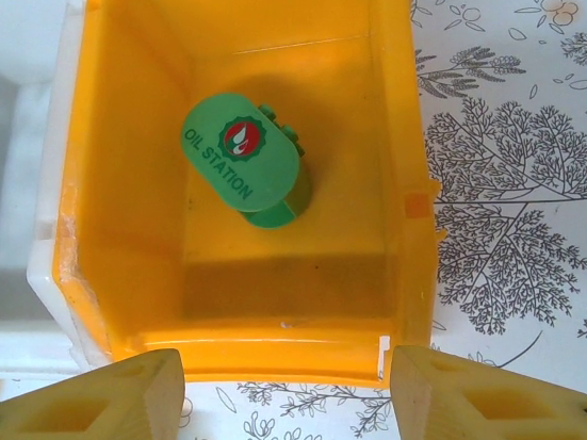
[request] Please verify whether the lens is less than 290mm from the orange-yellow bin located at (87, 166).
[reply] Yep.
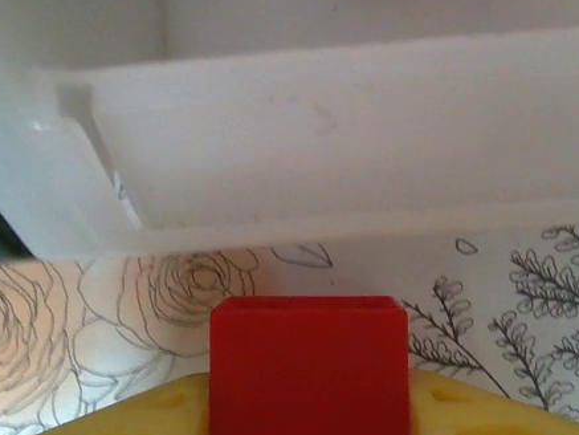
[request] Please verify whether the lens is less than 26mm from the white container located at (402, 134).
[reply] Nope.
